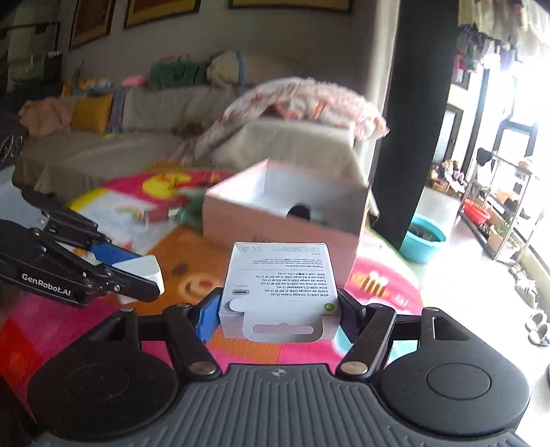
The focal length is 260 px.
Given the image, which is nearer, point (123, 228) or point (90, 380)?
point (90, 380)

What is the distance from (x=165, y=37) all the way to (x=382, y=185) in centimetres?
161.3

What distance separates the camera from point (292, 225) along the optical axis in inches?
11.39

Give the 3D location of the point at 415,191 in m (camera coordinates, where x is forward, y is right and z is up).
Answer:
(1.038, 0.622, 0.183)

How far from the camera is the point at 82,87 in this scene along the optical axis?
1350 mm

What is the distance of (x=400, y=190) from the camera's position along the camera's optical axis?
3.430 ft

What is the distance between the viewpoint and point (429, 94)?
818mm

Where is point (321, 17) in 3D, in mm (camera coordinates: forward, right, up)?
(980, 227, 1125)

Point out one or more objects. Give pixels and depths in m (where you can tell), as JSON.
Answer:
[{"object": "blanket", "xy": [292, 100], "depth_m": 0.539}, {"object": "teal basin", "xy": [423, 241]}, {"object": "pink box", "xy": [275, 220], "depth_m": 0.294}, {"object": "white cable box", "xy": [278, 285]}]

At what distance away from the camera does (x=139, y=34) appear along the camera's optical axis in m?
1.216

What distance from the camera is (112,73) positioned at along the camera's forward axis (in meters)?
1.384

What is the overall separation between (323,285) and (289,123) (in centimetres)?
50.7

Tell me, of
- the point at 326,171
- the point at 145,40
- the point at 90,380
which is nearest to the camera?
the point at 90,380

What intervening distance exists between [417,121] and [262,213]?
932mm

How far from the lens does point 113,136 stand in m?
1.148

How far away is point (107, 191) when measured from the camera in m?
0.422

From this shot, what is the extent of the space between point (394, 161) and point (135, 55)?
1.816 metres

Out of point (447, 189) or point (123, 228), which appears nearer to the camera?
point (123, 228)
